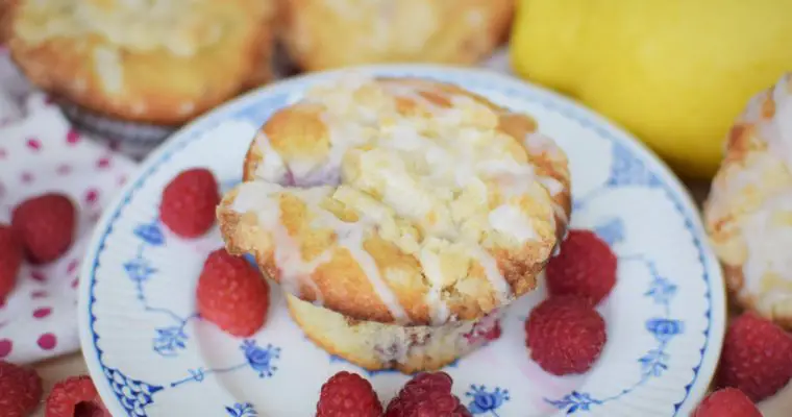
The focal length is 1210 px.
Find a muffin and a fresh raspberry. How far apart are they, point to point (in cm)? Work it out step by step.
Muffin: pixel (399, 214), depth: about 29.0 cm
Fresh raspberry: pixel (232, 294), depth: about 30.4 cm
Difference in the image plane: about 4.6 cm
Depth difference = 30.4 - 29.0 = 1.4 cm
Straight-line distance = sqrt(difference in the image plane^2 + depth difference^2) = sqrt(4.6^2 + 1.4^2) = 4.8 cm
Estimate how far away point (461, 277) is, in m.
0.280
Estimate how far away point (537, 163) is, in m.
0.305
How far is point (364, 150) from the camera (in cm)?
29.8
